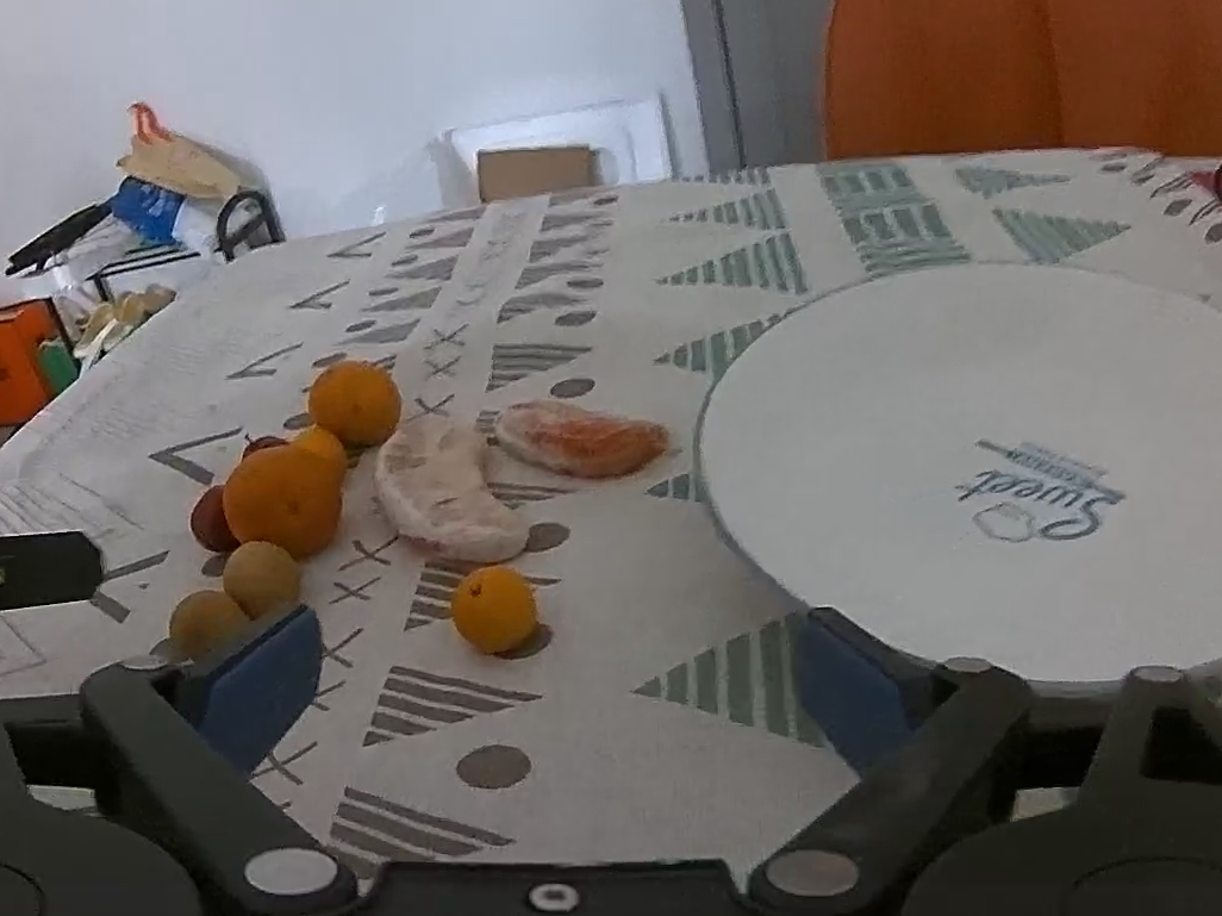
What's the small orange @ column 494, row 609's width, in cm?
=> 2.6cm
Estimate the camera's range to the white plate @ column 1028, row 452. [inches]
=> 10.6in
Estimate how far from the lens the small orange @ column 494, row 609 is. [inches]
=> 9.9in
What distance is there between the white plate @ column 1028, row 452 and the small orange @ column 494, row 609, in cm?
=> 18.3cm
